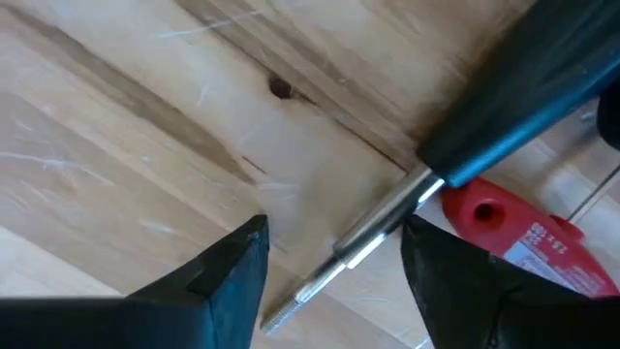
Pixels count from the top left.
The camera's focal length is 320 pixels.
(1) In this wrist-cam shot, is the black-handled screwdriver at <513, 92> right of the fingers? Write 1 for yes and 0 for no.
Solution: 1
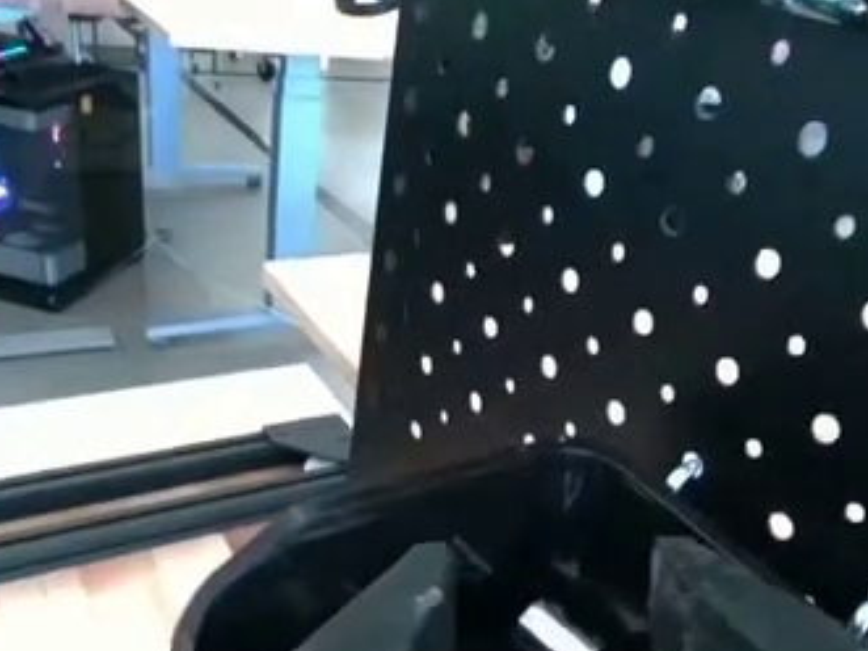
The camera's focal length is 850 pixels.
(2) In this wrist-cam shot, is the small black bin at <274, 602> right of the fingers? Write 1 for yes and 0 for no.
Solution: 0
